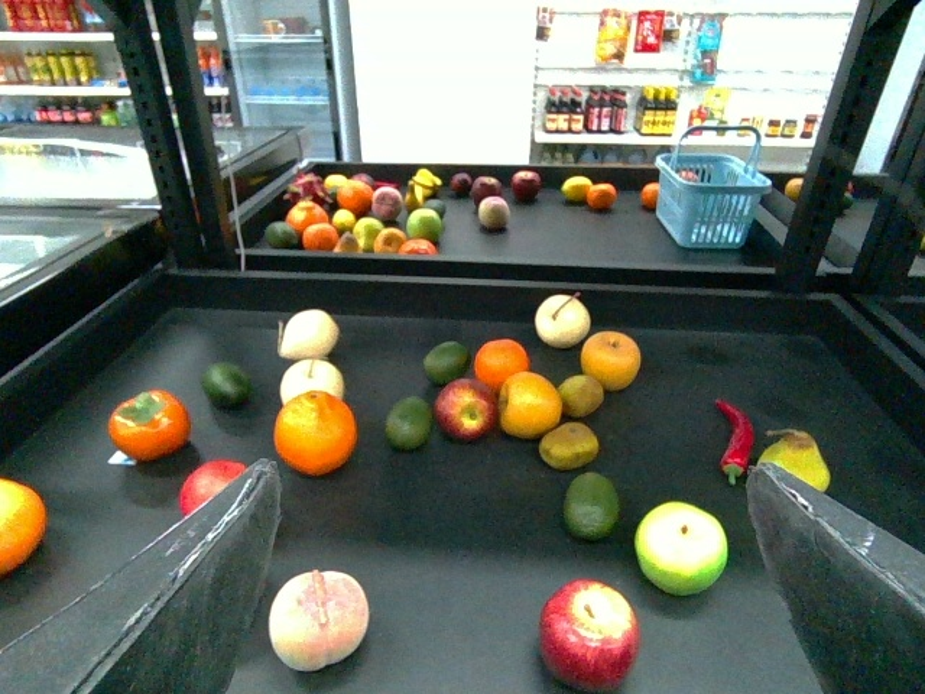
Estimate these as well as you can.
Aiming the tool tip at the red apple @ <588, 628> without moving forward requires 3.6 inches right and 13.7 inches down.
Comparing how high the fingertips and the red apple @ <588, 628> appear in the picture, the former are higher.
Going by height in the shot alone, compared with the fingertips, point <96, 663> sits lower.
